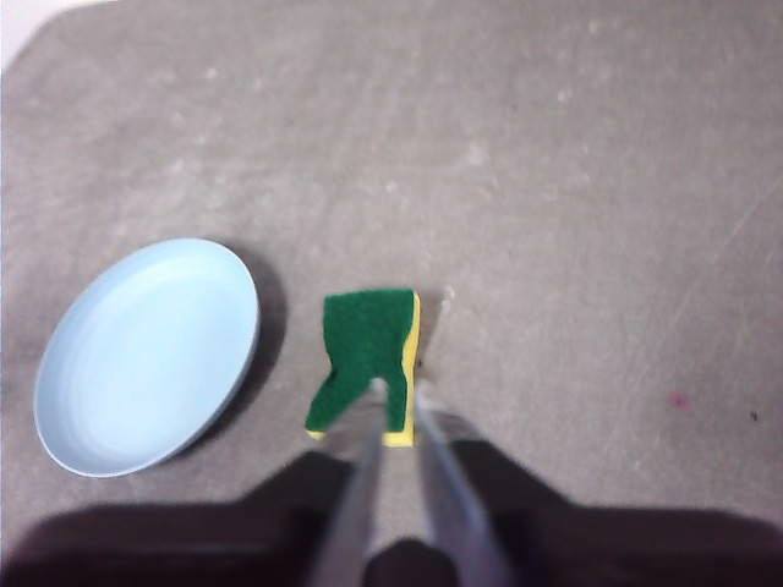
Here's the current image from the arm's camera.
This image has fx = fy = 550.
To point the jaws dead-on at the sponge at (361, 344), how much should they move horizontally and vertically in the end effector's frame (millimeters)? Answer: Move 26 mm to the left and 92 mm down.
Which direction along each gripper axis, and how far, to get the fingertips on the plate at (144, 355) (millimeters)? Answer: The hand-frame displacement from the fingertips to the plate at (144, 355) is 212 mm to the left, 143 mm down and 294 mm forward.
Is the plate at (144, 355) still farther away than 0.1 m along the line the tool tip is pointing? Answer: Yes.
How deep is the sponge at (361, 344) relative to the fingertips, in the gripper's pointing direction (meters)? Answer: Close to 0.212 m.
